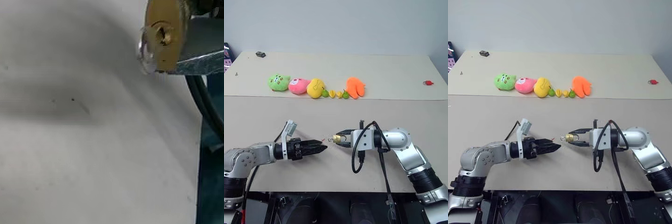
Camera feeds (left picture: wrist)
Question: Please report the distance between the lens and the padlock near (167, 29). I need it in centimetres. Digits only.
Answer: 11.8

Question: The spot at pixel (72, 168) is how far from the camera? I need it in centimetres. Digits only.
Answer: 17.6

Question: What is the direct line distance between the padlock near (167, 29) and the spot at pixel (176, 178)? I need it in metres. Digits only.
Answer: 0.166

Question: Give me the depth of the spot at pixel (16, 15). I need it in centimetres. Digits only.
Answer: 19.8

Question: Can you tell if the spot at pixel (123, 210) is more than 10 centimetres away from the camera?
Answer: yes

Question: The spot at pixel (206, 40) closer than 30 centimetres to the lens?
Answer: yes

